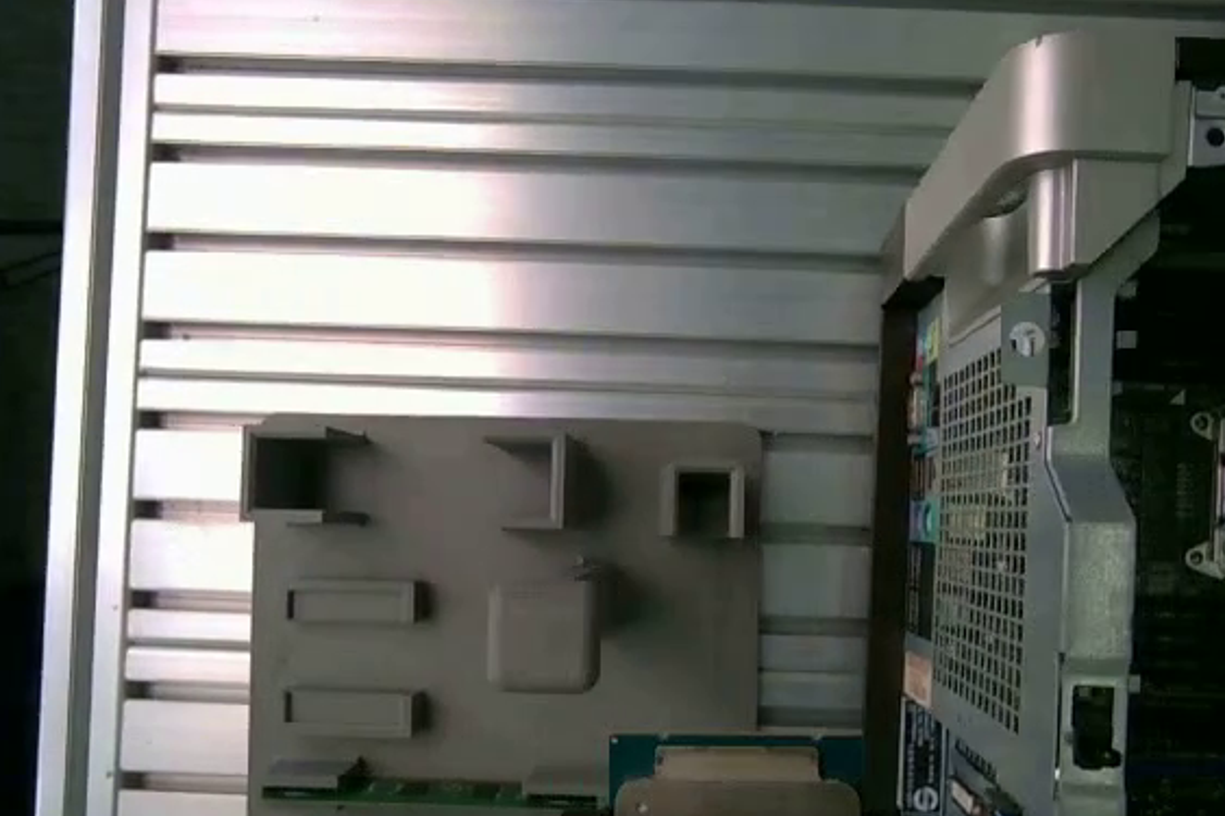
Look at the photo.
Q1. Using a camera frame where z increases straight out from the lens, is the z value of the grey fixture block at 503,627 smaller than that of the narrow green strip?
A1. yes

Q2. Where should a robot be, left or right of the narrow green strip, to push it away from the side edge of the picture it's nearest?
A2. left

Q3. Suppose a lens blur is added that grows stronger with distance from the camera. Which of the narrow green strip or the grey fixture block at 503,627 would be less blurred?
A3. the grey fixture block

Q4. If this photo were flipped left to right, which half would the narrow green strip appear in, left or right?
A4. right

